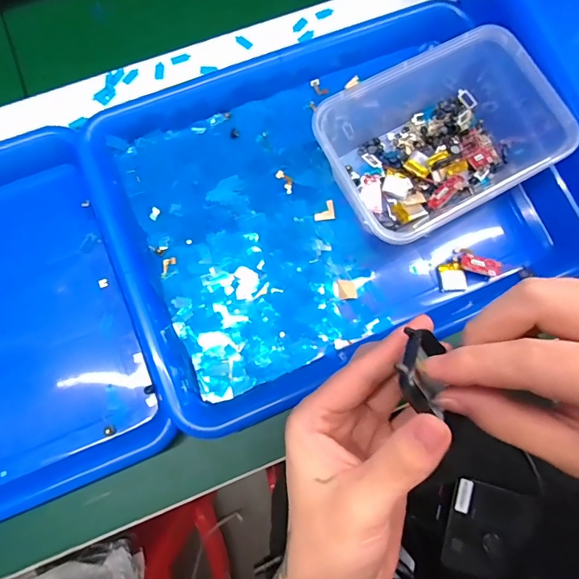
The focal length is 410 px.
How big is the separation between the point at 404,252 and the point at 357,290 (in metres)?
0.048

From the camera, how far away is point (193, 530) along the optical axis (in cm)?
78.9

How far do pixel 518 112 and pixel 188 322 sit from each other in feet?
0.991

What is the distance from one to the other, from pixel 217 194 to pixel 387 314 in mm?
160

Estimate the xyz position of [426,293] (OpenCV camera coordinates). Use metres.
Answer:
(0.104, 0.003, 0.315)

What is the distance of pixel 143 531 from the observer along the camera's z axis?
72.6 centimetres

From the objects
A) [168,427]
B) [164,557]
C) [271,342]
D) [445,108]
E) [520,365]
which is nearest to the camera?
[520,365]

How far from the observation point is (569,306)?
156 millimetres

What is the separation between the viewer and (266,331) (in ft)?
0.986

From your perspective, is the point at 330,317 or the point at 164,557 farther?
the point at 164,557

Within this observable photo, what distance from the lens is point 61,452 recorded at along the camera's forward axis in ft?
1.257

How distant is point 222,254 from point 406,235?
0.133 meters

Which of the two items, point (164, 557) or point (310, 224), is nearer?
point (310, 224)

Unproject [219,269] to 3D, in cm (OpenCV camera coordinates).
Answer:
(-5.2, -1.5, 30.4)

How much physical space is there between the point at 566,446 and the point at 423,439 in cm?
5.6

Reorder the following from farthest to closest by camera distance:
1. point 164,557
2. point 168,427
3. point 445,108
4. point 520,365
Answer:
1. point 164,557
2. point 445,108
3. point 168,427
4. point 520,365

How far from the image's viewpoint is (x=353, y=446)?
0.229 metres

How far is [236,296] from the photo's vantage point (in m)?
0.304

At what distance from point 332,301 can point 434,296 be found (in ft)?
0.259

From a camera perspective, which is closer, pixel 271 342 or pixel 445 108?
pixel 271 342

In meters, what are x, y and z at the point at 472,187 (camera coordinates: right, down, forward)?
(0.145, -0.081, 0.325)

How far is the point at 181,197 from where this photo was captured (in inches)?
12.46

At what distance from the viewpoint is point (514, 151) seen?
1.048 ft
